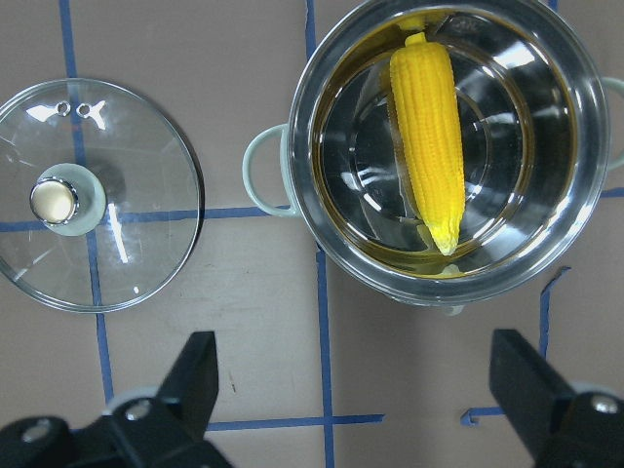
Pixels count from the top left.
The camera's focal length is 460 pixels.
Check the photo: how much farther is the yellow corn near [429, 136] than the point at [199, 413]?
248 mm.

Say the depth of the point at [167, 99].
455 mm.

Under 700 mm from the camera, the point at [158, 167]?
Yes.

